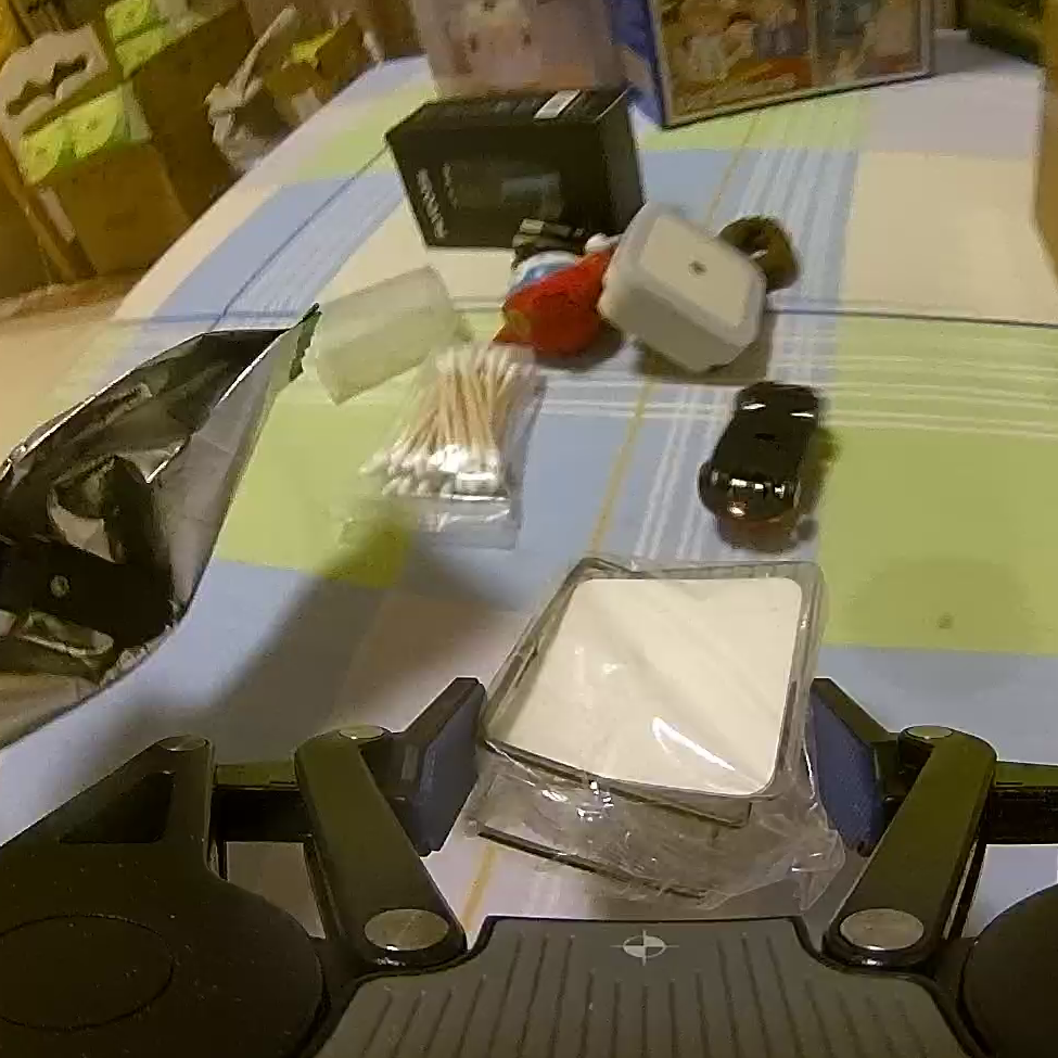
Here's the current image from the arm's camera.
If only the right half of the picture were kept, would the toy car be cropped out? no
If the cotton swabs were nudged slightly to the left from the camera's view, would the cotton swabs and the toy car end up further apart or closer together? further apart
